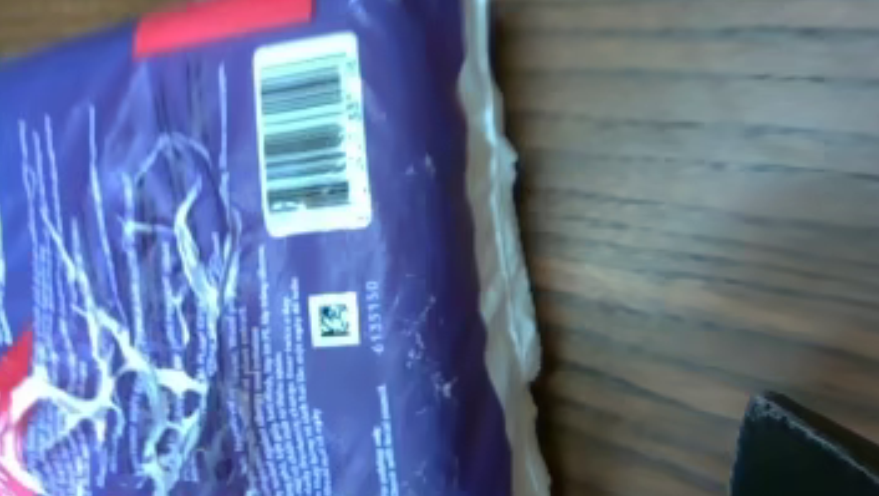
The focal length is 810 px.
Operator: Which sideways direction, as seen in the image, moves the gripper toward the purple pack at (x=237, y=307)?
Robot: left
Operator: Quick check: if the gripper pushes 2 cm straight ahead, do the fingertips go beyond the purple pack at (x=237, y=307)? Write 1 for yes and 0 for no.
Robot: 0
